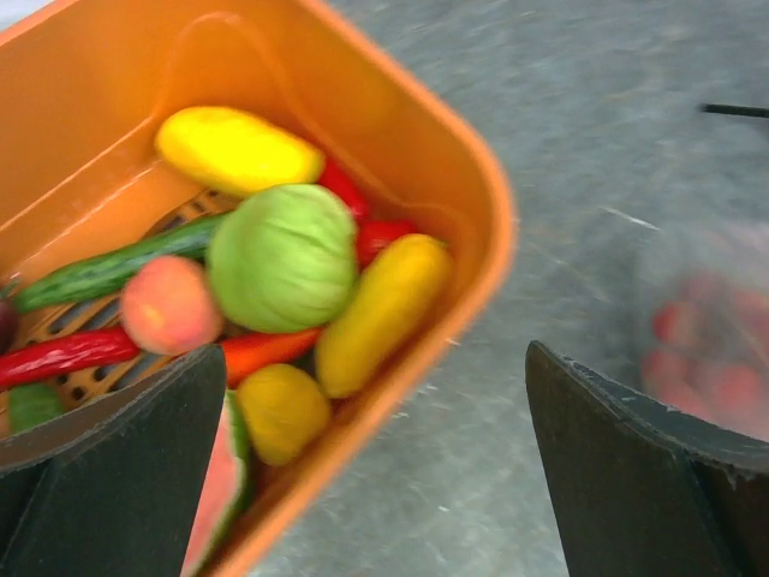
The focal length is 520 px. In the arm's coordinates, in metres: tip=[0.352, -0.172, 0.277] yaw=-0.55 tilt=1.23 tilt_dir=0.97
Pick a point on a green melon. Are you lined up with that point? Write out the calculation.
Green melon: pixel (225, 487)
Spot straight below the gripper: (340, 415)
Error right in the image ≈ -0.059 m
Error up in the image ≈ -0.037 m
Image right, in the arm's axes = (cos(yaw), sin(yaw)) = (cos(-0.55), sin(-0.55)) = (0.853, -0.523)
Image up, in the arm's axes = (-sin(yaw), cos(yaw)) = (0.523, 0.853)
Move = error right × image right + error up × image up = -0.059 × (0.853, -0.523) + (-0.037) × (0.523, 0.853) = (-0.070, -0.001) m
Target = tip + move = (0.352, -0.172) + (-0.070, -0.001) = (0.282, -0.173) m
Length of the move = √((-0.070)² + (-0.001)²) = 0.070 m
Lined up (within 0.02 m)? 0.070 ≥ 0.02, so no
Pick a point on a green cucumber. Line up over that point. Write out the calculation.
Green cucumber: pixel (34, 402)
Spot straight below the gripper: (340, 415)
Error right in the image ≈ -0.187 m
Error up in the image ≈ 0.012 m
Image right, in the arm's axes = (cos(yaw), sin(yaw)) = (cos(-0.55), sin(-0.55)) = (0.853, -0.523)
Image up, in the arm's axes = (-sin(yaw), cos(yaw)) = (0.523, 0.853)
Move = error right × image right + error up × image up = -0.187 × (0.853, -0.523) + 0.012 × (0.523, 0.853) = (-0.153, 0.108) m
Target = tip + move = (0.352, -0.172) + (-0.153, 0.108) = (0.199, -0.064) m
Length of the move = √((-0.153)² + 0.108²) = 0.187 m
Lined up before moving (within 0.02 m)? 0.187 ≥ 0.02, so no
